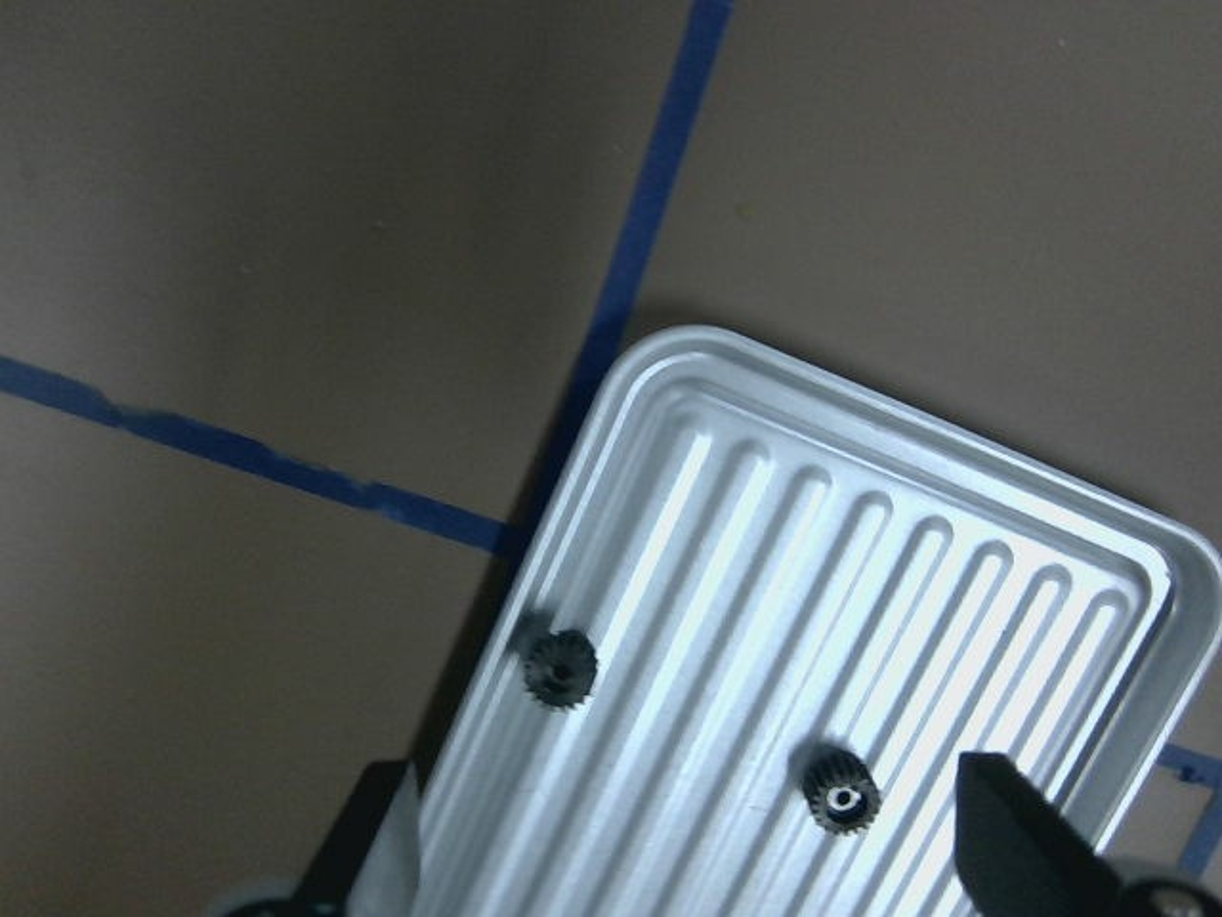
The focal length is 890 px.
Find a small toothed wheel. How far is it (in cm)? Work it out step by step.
Position in the image: (562, 663)
Edges: (561, 633), (561, 707)
Apparent size = 707 - 633 = 74 px
True size: about 2.1 cm
Depth = focal length * true size / apparent size = 890 * 2.1 / 74 = 25.3 cm
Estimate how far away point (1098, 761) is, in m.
0.278
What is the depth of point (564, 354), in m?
0.257
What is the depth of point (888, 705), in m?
0.274
